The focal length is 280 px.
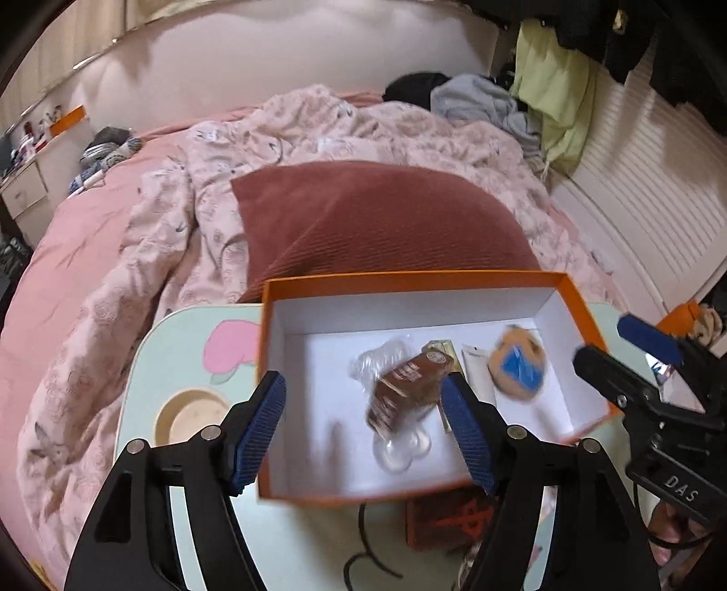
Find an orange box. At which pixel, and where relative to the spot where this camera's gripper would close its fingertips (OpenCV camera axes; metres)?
[409,278], offset (0.031, -0.051, 0.048)

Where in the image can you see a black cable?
(366, 543)

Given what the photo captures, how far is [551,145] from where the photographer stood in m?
0.619

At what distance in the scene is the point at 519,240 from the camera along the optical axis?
0.255 m

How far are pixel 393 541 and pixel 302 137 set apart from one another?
0.800 m

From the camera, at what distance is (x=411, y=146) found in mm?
593

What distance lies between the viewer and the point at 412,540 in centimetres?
11.8

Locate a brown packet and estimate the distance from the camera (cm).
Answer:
(405, 391), 14.5 cm

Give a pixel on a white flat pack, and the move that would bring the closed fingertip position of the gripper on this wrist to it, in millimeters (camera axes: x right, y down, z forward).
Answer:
[477, 371], offset (90, 17, 70)

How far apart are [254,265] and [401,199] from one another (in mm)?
181

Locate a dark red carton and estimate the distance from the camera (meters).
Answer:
(445, 523), 0.118 meters

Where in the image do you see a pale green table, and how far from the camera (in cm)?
[182,409], 17.7 cm

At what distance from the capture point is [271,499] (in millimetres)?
94

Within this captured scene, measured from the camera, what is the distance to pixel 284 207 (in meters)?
0.276

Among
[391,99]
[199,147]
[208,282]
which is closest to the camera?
[208,282]

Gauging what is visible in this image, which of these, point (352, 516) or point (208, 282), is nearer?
point (352, 516)

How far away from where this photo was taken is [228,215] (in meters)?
0.386

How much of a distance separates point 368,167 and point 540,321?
0.233 metres

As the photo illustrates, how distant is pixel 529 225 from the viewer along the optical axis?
45.9 centimetres

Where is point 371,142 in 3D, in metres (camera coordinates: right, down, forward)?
(0.017, -0.287, 0.438)

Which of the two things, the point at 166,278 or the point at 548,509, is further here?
the point at 166,278

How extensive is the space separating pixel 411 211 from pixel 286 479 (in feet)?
0.750

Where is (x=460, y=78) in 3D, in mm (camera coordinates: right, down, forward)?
(348, -798, 704)
